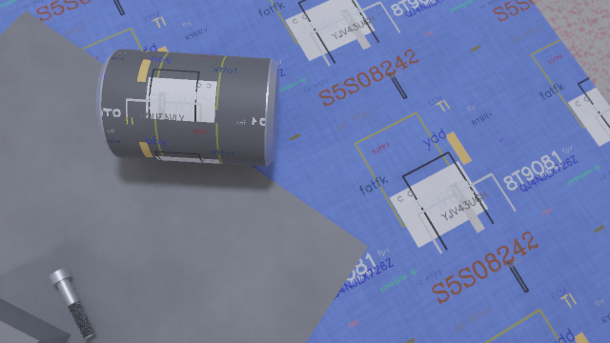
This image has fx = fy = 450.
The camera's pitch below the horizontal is 75°.
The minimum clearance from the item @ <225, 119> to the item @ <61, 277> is 8.4 centimetres.
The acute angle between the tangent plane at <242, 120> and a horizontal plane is 30°.
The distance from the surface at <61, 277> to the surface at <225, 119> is 15.7 centimetres.
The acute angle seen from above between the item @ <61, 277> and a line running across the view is 58°.
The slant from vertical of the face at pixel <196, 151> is 18°.
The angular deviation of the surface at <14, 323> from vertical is 1°.
